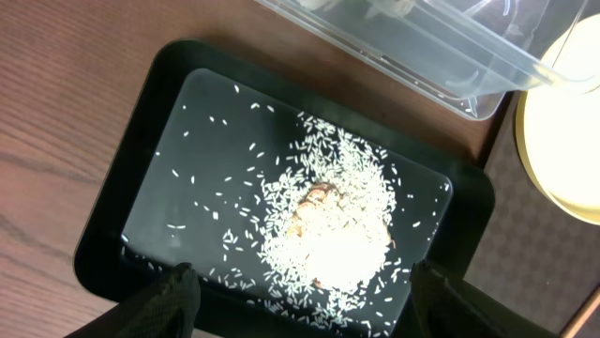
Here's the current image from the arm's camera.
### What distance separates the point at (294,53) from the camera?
Approx. 25.0 cm

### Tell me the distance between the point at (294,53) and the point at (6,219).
Approx. 26.1 cm

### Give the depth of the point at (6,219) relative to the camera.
Approx. 23.3 cm

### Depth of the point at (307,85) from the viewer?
Approx. 25.3 cm

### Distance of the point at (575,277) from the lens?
Approx. 29.0 cm

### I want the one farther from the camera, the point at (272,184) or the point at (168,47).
The point at (272,184)

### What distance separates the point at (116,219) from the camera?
Approx. 23.2 cm

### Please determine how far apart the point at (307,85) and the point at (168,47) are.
Approx. 10.7 cm

